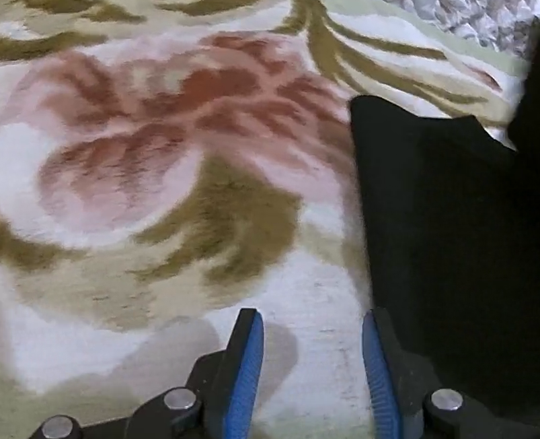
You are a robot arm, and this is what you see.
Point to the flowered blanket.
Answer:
<114, 167>
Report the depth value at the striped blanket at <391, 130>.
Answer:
I don't see a striped blanket.
